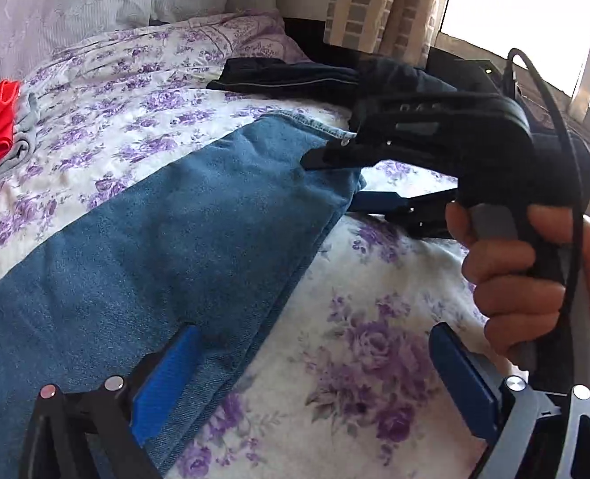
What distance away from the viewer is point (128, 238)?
13.6 cm

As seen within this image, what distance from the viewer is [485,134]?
9.4 cm

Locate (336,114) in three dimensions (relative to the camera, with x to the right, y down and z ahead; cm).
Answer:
(5.7, -18.1, 36.5)

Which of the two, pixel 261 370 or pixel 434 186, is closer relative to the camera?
pixel 261 370

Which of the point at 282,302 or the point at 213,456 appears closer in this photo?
the point at 213,456

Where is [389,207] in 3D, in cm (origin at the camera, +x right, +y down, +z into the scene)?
(6.8, -2.3, 19.0)

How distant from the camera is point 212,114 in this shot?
1.064 feet

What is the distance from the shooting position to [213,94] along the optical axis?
1.257 feet

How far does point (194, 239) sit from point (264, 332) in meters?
0.062

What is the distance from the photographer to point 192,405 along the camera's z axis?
8.7 centimetres

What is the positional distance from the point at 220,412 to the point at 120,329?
0.058m

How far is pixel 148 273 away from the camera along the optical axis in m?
0.125

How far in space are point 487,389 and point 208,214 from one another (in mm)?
154

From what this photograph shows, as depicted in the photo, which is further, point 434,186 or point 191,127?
point 191,127

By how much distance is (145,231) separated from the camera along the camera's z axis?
14.1 cm

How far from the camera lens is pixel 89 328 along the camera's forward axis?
9.9 centimetres

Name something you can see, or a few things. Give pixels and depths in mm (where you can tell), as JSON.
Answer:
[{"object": "curtain", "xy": [381, 1]}, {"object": "floral bedspread", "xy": [363, 357], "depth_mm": 115}]
